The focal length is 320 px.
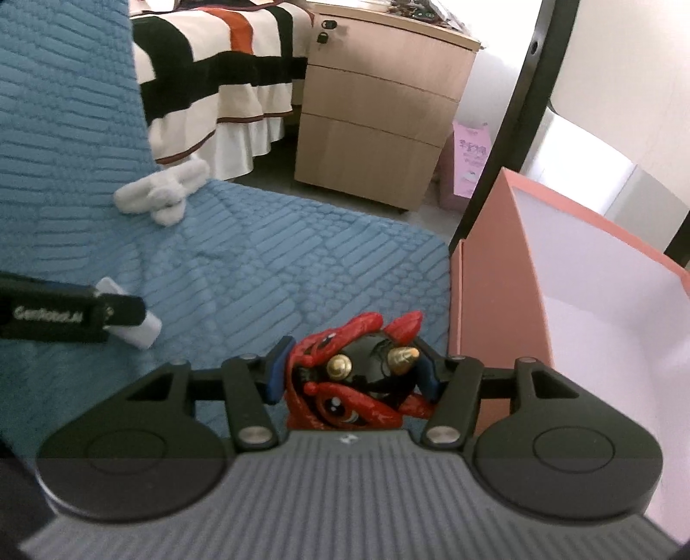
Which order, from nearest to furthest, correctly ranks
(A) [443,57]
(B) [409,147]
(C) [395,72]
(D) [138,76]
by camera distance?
(D) [138,76] < (A) [443,57] < (C) [395,72] < (B) [409,147]

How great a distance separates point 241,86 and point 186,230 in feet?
1.313

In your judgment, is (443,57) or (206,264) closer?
(206,264)

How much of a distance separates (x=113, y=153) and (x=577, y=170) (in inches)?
36.61

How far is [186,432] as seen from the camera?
0.052 m

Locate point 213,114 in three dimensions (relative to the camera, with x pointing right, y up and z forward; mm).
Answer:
(-250, 279, 489)

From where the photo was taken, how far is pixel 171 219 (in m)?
0.279

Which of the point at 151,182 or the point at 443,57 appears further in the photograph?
the point at 443,57

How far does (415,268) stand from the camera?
29.6cm

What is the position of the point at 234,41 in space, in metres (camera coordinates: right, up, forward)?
(-0.224, 0.432, 0.462)

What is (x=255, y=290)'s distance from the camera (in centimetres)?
25.2

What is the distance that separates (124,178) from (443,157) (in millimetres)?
1047

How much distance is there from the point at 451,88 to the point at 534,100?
0.566 metres

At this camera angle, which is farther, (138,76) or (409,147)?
(409,147)

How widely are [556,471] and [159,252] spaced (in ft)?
1.012

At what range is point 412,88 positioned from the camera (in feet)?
2.282

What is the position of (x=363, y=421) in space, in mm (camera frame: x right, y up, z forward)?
(4, -54, 103)

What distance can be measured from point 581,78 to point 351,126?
69.4 centimetres

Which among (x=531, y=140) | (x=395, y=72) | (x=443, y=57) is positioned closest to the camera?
(x=531, y=140)

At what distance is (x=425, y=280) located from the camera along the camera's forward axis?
11.30 inches

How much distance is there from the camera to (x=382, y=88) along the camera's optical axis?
70.9 cm

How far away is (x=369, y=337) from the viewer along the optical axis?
4.73 inches

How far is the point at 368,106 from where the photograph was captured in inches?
29.69
